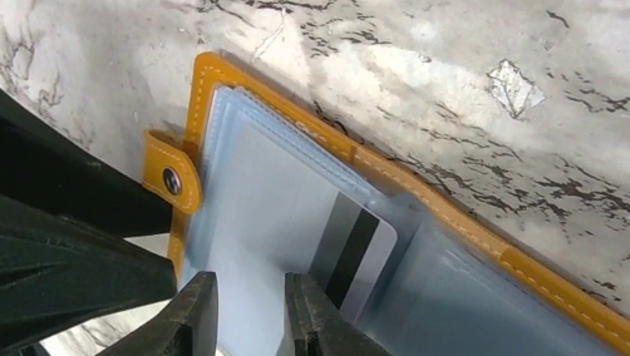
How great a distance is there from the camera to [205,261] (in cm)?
18.5

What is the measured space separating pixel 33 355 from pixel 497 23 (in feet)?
1.330

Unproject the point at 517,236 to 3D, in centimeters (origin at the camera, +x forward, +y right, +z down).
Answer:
(12.3, 4.5, 1.3)

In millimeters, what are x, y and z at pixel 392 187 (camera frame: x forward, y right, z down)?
(138, 19, 3)

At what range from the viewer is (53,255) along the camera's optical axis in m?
0.150

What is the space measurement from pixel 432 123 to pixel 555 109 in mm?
27

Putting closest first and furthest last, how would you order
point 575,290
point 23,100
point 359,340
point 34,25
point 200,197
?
point 359,340, point 575,290, point 200,197, point 34,25, point 23,100

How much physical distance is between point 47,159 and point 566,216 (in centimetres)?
15.2

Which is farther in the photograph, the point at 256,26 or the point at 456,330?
the point at 256,26

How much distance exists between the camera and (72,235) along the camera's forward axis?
151mm

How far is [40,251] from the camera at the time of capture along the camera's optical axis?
148 millimetres

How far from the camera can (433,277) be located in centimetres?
13.0

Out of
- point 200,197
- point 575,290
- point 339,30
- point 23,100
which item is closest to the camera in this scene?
point 575,290

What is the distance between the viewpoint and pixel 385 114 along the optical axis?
13.6 centimetres

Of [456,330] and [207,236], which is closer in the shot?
[456,330]

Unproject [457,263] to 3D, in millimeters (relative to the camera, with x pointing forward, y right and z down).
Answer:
(126, 32, 20)

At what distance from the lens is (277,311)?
166mm

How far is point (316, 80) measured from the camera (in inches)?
5.78

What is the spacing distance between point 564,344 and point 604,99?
0.164 ft

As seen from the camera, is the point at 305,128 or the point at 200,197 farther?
the point at 200,197

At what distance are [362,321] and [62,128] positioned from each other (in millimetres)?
180

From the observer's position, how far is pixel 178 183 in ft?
0.585

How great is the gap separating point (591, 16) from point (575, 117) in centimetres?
1.8
